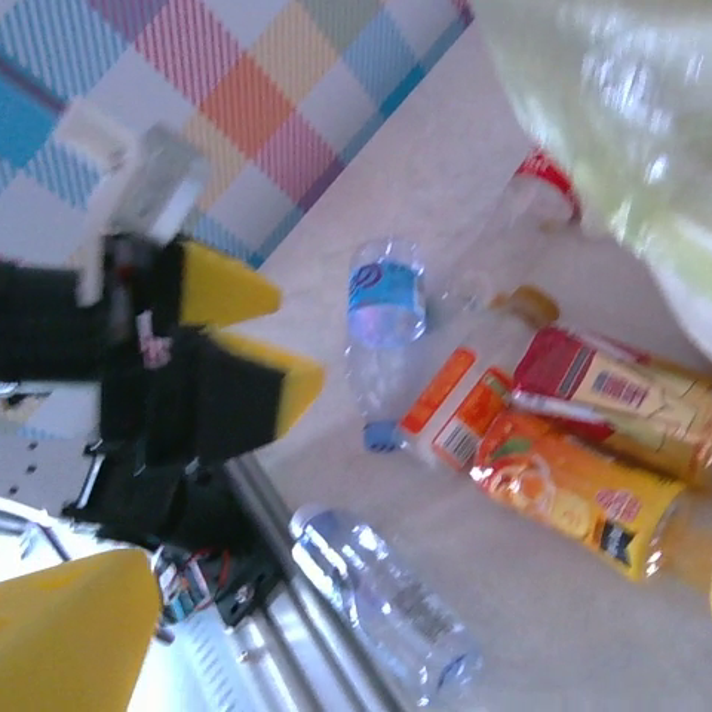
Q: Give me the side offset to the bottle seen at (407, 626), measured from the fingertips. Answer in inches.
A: left by 0.5 in
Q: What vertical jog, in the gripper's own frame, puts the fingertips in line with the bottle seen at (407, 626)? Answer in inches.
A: down by 9.6 in
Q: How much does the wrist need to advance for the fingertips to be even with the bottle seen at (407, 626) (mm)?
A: 189 mm
